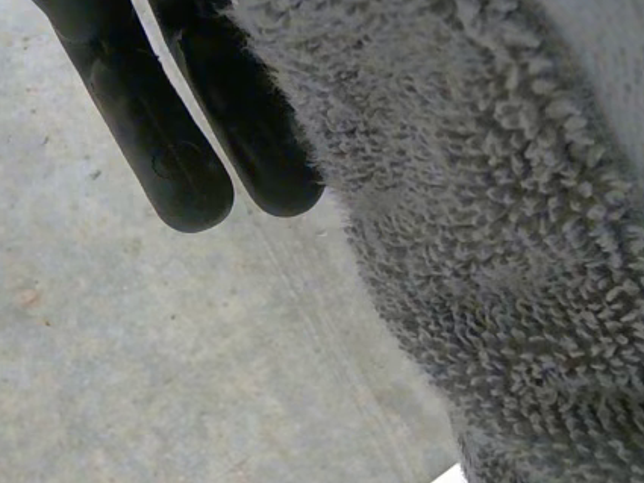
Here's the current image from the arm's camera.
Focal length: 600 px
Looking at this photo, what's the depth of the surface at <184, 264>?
650mm

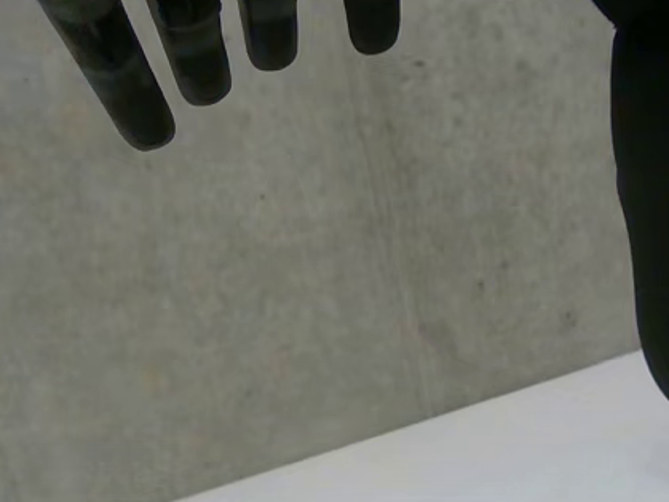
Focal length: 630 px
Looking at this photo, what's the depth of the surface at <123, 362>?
712mm

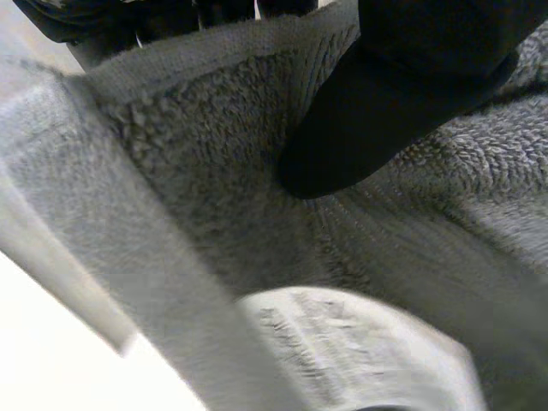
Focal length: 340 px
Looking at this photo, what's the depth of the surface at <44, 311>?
543mm

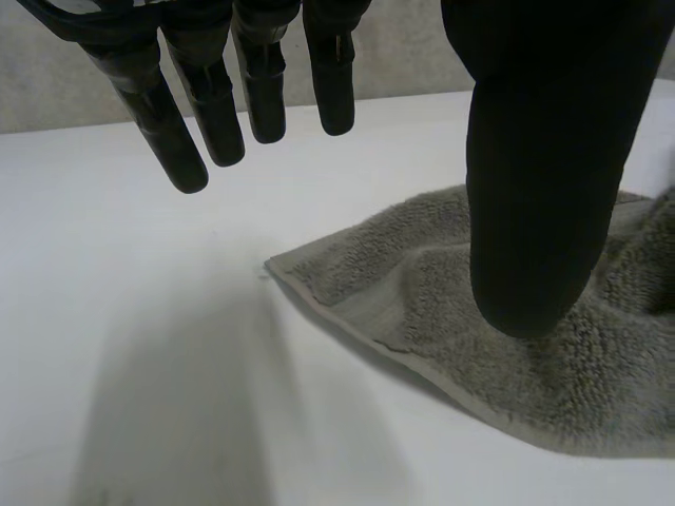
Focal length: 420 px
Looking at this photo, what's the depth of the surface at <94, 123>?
585mm

